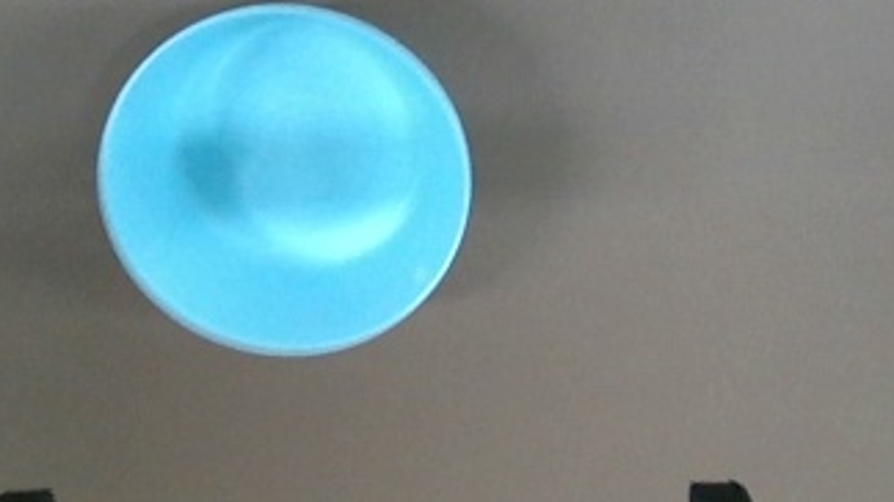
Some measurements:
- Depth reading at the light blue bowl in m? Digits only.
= 0.393
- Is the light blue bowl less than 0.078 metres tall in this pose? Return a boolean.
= true
